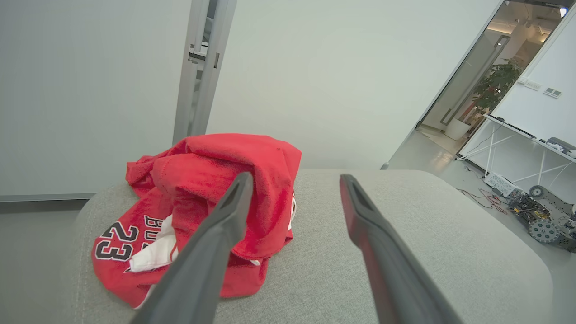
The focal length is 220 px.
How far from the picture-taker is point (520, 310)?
1.194 feet

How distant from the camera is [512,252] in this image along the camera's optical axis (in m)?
0.548

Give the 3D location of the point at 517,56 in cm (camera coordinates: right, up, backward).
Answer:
(346.2, 159.4, -312.6)

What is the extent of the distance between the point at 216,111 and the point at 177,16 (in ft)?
0.748

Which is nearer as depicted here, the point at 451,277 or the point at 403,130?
the point at 451,277

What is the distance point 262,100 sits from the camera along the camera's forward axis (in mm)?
639

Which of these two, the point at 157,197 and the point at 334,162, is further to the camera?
the point at 334,162

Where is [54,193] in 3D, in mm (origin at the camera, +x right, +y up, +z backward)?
(-582, -79, -523)

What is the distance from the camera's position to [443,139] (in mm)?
3628

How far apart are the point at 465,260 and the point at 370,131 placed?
614mm

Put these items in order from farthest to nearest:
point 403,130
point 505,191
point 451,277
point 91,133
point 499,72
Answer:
point 499,72 > point 505,191 > point 403,130 > point 91,133 > point 451,277

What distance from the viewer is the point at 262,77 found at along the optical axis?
0.598 metres

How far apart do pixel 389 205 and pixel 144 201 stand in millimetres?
472

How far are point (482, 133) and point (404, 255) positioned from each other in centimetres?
400.3

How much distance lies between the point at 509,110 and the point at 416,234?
357.6 centimetres

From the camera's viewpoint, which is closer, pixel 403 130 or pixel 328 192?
pixel 328 192

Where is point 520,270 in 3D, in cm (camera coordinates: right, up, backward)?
(54.2, -25.5, -48.5)

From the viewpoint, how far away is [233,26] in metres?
0.497

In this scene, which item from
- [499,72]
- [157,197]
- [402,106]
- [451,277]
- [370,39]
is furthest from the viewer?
[499,72]

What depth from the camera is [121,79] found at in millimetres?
456

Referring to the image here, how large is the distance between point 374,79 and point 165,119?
0.683 meters

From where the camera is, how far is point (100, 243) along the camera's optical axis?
0.203 meters

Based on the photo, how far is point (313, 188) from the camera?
0.450 metres
